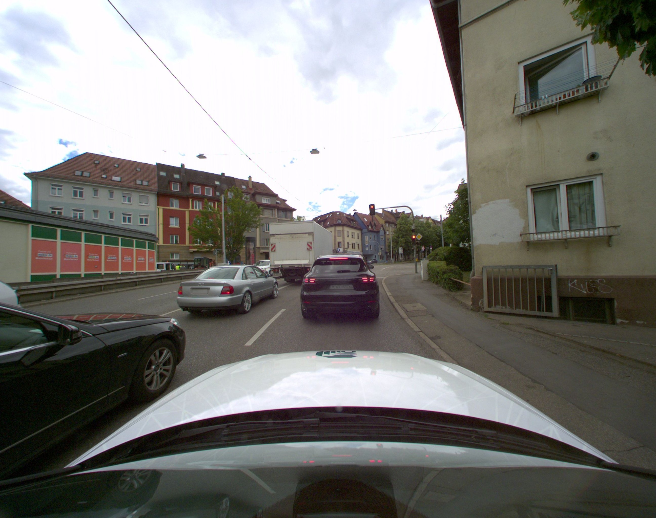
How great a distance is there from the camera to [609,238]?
4984 millimetres

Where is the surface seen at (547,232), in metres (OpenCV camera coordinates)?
(4.73, -0.55, 5.41)

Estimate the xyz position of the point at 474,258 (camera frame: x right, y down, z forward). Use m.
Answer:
(3.66, 0.03, 6.33)

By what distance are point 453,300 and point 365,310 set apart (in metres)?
3.19

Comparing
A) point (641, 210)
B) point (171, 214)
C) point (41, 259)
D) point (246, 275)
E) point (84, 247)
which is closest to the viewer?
point (641, 210)

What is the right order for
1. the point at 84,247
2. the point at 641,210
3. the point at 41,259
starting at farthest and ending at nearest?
1. the point at 84,247
2. the point at 41,259
3. the point at 641,210

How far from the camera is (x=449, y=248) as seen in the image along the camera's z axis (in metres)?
15.8

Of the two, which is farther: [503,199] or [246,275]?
[246,275]

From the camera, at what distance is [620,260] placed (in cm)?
491

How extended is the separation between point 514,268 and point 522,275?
0.67ft

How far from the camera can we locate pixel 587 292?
16.7 feet

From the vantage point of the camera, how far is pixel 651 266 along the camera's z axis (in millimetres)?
4679

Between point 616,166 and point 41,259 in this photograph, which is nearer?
point 616,166

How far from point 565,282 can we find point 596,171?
2369mm

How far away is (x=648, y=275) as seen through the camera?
15.3 feet

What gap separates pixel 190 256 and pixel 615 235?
5183 cm

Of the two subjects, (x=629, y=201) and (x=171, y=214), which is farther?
(x=171, y=214)

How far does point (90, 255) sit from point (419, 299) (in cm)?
1738

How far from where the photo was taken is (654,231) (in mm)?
4670

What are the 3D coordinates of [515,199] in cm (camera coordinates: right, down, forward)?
(439, -137, 590)

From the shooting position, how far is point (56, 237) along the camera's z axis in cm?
1196

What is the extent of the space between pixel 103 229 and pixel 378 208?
64.3 ft

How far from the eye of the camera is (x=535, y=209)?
19.1ft
